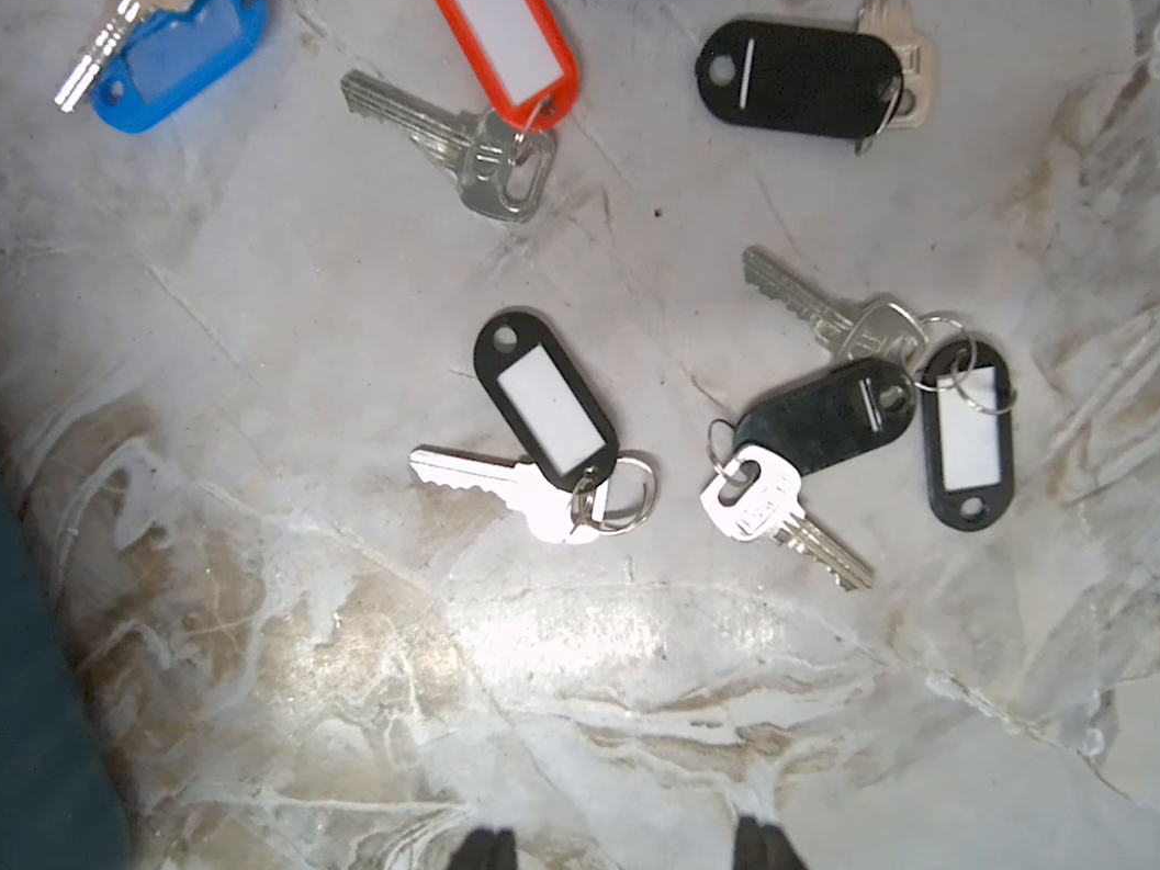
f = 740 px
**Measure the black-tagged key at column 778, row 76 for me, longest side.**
Looks like 4.8 cm.

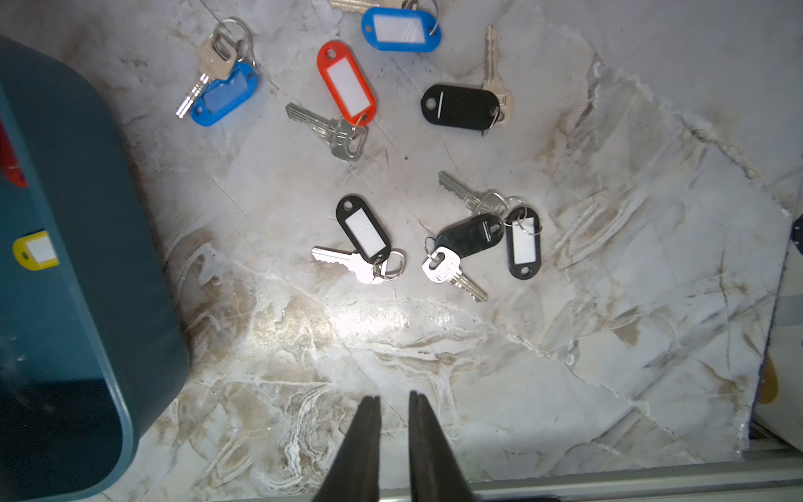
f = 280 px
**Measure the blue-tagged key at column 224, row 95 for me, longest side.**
Looks like 4.8 cm.

